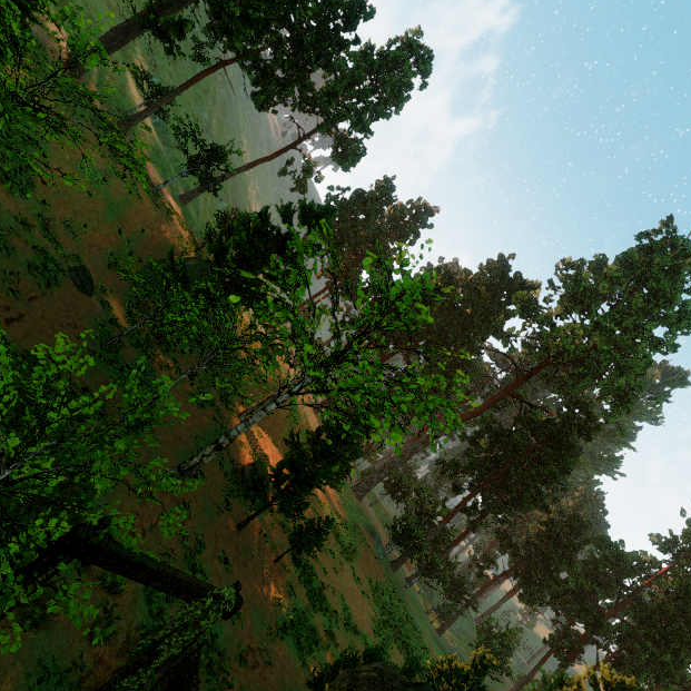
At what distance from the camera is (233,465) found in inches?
844

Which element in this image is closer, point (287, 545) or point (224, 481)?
point (224, 481)

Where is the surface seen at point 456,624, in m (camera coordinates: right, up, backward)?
(17.45, -43.82, -55.66)

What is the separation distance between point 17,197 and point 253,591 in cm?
2139

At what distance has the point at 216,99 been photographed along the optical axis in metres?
61.3

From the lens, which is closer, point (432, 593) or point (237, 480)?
point (237, 480)

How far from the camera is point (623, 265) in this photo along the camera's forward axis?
42.6 metres

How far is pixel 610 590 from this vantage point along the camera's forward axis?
46.1 m

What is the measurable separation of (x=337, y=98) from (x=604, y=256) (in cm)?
3824

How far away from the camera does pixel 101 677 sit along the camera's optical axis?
25.7 ft

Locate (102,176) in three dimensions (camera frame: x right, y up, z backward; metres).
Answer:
(-15.01, 10.45, -22.17)

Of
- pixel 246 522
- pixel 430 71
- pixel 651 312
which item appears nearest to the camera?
pixel 246 522

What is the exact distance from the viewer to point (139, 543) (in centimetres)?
1103

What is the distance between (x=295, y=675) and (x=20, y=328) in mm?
16620

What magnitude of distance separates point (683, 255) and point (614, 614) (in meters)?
44.3

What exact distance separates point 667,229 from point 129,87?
63.6m

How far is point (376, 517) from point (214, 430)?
136ft

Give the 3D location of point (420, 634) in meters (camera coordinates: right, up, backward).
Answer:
(6.41, -24.87, -30.52)

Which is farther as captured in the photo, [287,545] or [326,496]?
[326,496]

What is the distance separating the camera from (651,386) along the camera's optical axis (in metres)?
75.3

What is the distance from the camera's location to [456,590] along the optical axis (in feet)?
150

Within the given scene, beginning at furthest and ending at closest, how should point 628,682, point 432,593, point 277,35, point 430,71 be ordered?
point 432,593
point 430,71
point 277,35
point 628,682

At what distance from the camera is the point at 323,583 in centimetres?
2216
